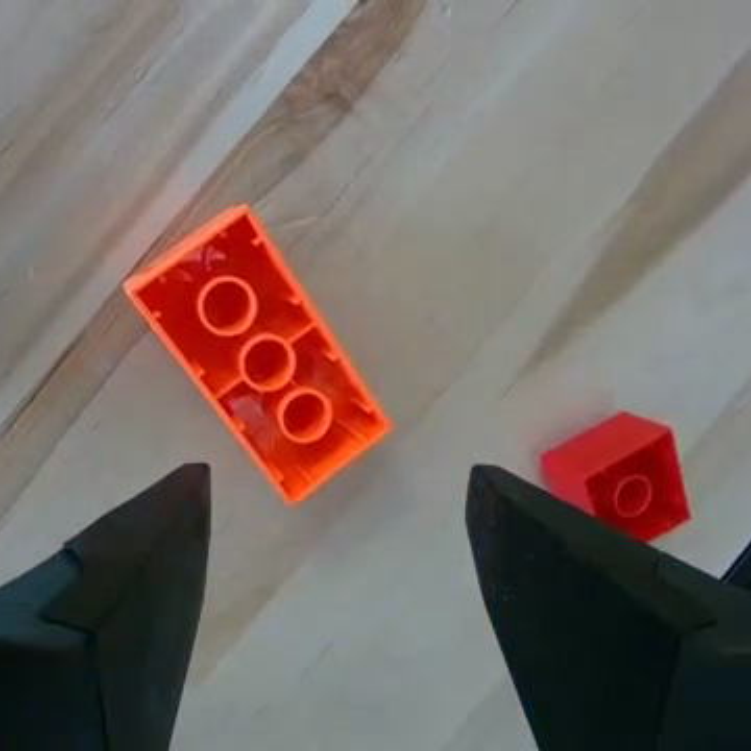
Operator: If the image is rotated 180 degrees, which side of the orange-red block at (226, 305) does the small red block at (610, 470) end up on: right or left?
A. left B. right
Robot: A
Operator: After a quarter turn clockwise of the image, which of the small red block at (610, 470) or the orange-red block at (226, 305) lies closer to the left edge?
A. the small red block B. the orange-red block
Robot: A
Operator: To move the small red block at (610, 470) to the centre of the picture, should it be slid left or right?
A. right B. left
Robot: B
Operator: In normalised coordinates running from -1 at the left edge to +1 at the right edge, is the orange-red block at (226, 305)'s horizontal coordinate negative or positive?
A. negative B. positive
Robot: A
